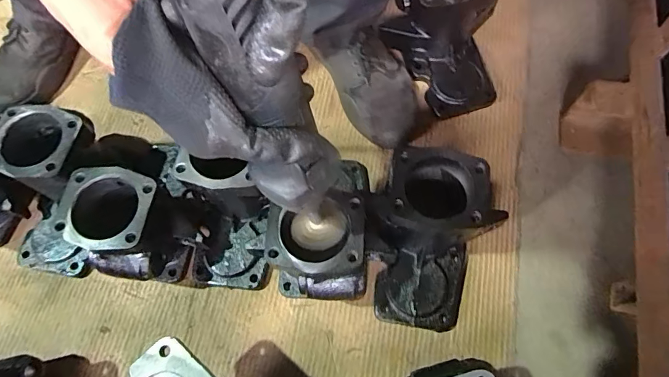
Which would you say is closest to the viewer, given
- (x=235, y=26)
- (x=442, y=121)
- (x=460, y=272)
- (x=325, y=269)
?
(x=235, y=26)

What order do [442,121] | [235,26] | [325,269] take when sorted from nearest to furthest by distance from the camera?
[235,26], [325,269], [442,121]

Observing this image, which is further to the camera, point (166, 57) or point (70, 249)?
point (70, 249)

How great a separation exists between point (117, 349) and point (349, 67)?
0.466 m

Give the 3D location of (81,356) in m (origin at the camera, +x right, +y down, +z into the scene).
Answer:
(-0.307, 0.203, 0.533)

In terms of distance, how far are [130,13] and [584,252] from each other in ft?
1.816

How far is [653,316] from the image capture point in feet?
1.305

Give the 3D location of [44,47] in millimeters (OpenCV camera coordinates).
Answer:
(-424, -205, 643)

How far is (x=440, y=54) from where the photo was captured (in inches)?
24.76

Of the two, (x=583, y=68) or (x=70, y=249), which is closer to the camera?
(x=70, y=249)

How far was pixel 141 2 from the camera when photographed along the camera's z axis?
0.250 meters

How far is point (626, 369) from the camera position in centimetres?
49.3

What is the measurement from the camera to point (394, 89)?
61.5 centimetres

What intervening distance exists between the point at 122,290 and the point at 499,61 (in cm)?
62.1

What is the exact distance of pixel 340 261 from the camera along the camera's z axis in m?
0.439

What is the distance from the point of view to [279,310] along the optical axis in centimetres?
54.7

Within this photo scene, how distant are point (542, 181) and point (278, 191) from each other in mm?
401

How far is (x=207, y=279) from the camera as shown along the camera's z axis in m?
0.552

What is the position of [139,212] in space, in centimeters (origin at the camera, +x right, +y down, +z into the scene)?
(-20.8, 2.6, 46.7)

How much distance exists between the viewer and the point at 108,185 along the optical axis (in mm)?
493

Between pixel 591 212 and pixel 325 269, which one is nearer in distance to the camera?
pixel 325 269

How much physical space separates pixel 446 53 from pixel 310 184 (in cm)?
38.1

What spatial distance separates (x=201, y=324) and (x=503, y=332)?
36.6cm
